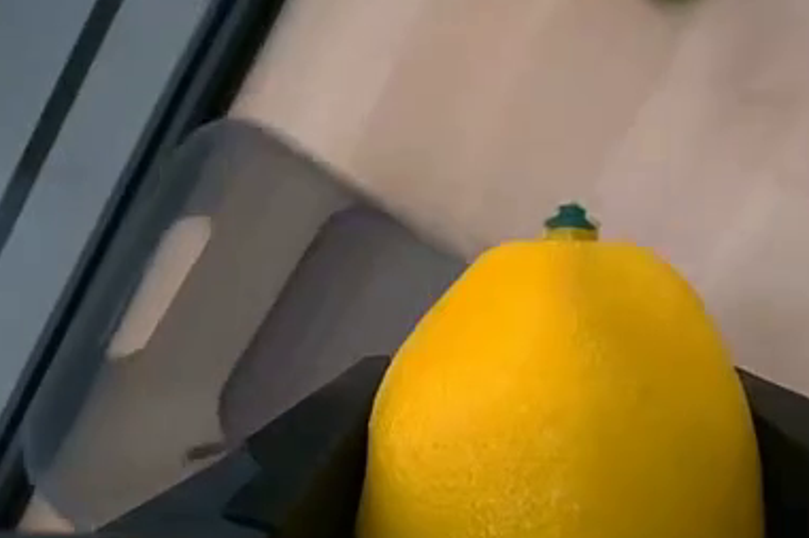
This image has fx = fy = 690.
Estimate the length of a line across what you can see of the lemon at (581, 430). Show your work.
Actual size: about 4.2 cm
Opposite edges: (371, 430), (752, 430)
Size in the image = 752 - 371 = 381 px
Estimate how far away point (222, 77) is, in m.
0.295
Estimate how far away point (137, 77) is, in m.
1.524
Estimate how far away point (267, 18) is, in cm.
29.6
